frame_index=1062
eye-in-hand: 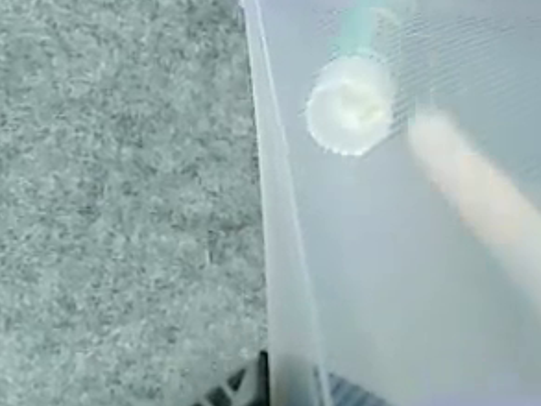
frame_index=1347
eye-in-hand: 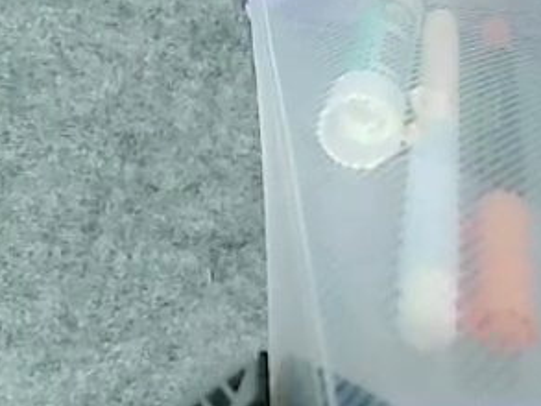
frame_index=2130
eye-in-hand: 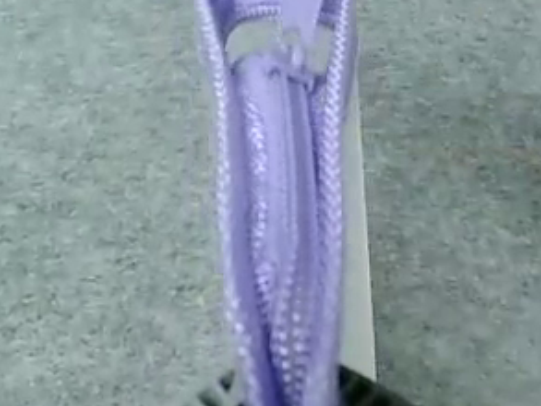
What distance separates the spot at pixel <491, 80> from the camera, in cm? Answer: About 45.0 centimetres.
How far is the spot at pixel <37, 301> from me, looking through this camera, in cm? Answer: Its depth is about 35.5 centimetres.
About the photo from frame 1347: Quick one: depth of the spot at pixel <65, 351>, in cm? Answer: About 25.5 centimetres from the camera.
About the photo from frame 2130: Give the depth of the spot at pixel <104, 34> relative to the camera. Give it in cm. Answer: Roughly 46.2 centimetres.
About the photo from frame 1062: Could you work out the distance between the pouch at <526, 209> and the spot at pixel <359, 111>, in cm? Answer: Roughly 5.8 centimetres in a straight line.
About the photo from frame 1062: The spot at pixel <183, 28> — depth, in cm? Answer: Approximately 26.2 centimetres.
